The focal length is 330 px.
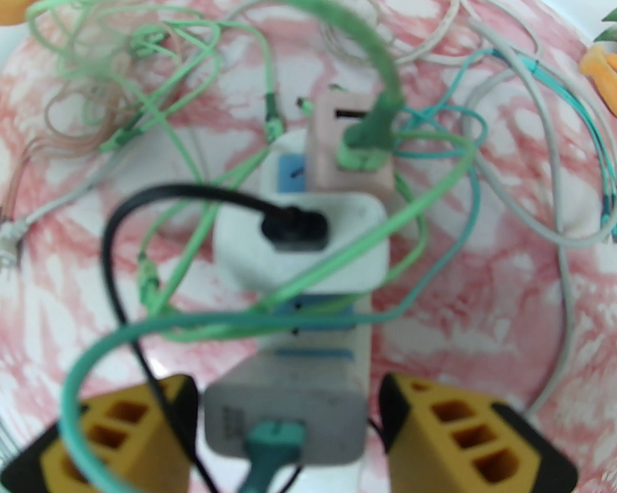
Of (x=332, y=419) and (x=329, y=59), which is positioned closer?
(x=332, y=419)

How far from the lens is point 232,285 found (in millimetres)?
85

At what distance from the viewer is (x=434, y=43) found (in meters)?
0.171

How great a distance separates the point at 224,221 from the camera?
8.6cm

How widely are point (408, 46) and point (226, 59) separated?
0.128m

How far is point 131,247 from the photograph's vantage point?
17.9 centimetres

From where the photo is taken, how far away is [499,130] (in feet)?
0.585

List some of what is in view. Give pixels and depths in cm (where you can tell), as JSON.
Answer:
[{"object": "white power strip", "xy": [361, 335], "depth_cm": 13.7}, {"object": "grey adapter", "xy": [284, 413], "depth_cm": 8.5}, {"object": "white adapter", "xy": [247, 259], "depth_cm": 8.5}, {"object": "pink adapter", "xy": [333, 144]}]

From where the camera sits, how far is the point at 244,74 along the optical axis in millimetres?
194

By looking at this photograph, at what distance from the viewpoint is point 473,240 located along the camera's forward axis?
0.169 meters

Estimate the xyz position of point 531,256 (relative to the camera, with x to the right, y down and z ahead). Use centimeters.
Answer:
(13.9, 0.7, 16.4)

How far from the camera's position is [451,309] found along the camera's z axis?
163 mm

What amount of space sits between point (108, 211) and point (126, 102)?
0.276ft

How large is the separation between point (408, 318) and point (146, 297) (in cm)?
12.8

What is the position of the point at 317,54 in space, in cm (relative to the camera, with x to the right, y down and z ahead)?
(0.8, -13.0, 19.4)

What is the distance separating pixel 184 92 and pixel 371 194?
168 millimetres

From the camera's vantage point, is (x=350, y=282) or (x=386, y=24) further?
(x=386, y=24)

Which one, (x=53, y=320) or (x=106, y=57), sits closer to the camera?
(x=53, y=320)
